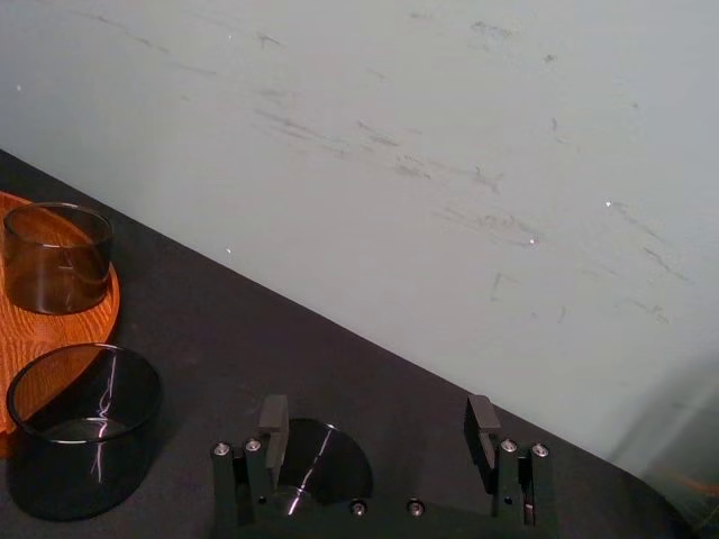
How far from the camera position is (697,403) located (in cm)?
37.6

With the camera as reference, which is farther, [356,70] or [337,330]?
[337,330]

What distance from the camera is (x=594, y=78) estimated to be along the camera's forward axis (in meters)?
0.320

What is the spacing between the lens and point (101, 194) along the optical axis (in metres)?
0.492

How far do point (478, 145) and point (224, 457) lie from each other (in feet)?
1.003

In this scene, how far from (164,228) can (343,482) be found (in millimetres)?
354

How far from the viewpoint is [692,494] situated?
15.76 inches

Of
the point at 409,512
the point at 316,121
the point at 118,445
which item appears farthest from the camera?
the point at 316,121

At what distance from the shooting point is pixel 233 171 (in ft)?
1.420

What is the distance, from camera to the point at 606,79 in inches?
12.55

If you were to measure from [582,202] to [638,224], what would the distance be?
0.148 feet

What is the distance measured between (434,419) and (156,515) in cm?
21.8

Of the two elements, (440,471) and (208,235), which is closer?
(440,471)

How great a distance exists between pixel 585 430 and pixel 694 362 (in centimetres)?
11.0

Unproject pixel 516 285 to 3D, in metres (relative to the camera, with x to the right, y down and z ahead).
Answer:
(0.136, 0.008, 0.388)

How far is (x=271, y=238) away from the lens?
445 millimetres

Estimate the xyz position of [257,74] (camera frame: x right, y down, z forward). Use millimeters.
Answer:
(-93, -181, 394)

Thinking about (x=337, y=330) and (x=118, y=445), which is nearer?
(x=118, y=445)

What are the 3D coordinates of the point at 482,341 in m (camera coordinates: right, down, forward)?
(0.113, 0.061, 0.414)

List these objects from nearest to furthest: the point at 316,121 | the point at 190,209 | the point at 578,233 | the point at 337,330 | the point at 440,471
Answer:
the point at 440,471
the point at 578,233
the point at 316,121
the point at 337,330
the point at 190,209

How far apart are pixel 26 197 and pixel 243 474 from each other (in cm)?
44.0

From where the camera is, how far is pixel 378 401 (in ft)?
1.190

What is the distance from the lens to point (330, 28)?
14.32 inches
